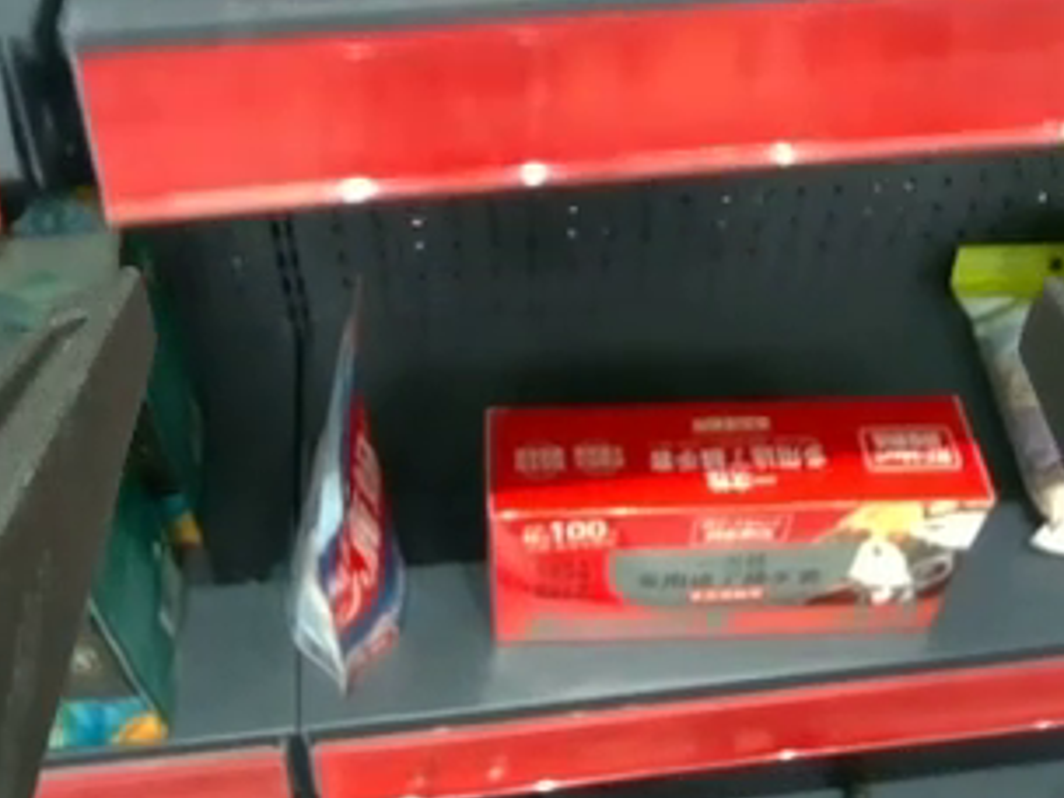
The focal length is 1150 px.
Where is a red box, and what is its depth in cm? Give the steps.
Pixel: (743, 516)
Endpoints: (487, 525), (987, 510)
Size in the image = sqrt((987 - 487)^2 + (525 - 510)^2) = 500 px
Physical size ≈ 23.7 cm
Distance from the camera = focal length * physical size / size in the image = 1150 * 23.7 / 500 = 54.5 cm
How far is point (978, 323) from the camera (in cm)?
74.7
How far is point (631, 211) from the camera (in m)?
0.727
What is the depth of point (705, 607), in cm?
59.3
